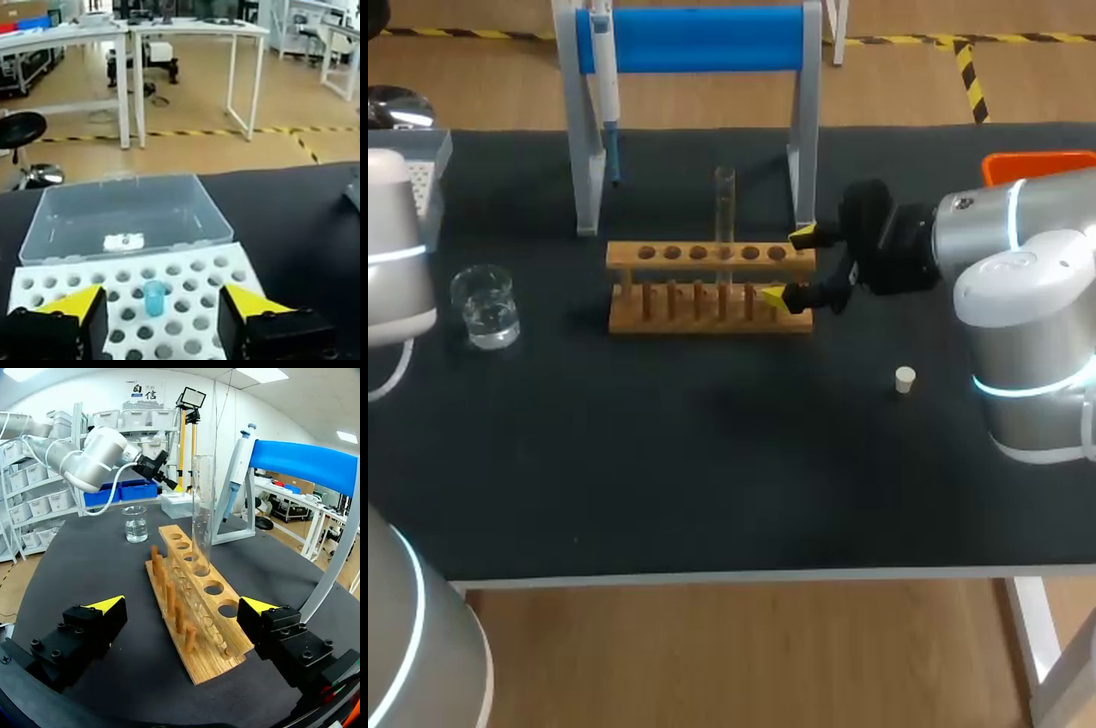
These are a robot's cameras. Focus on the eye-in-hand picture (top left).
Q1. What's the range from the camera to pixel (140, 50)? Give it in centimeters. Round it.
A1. 149 cm

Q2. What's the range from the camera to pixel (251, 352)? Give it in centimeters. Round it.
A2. 8 cm

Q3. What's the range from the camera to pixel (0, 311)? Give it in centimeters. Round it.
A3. 18 cm

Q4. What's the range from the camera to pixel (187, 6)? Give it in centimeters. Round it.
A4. 494 cm

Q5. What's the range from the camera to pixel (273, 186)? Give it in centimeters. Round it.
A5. 32 cm

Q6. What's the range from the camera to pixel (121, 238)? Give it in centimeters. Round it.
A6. 23 cm

